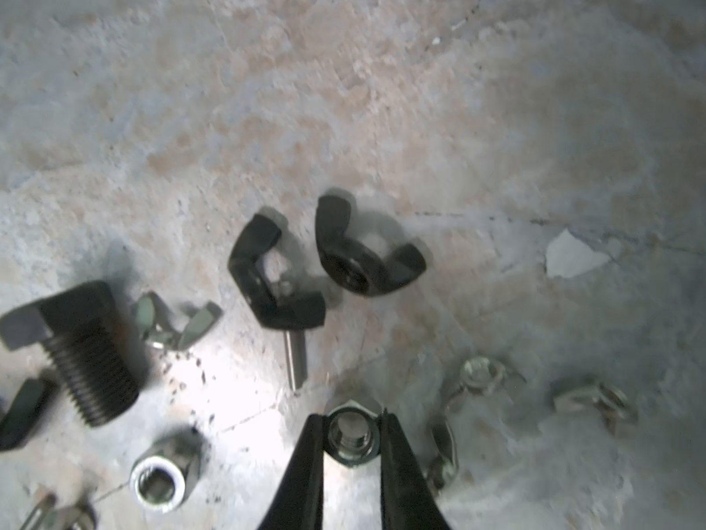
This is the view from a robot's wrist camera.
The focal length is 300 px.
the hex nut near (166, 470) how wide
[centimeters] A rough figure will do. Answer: 2cm.
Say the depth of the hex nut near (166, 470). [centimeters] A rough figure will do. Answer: 10cm.
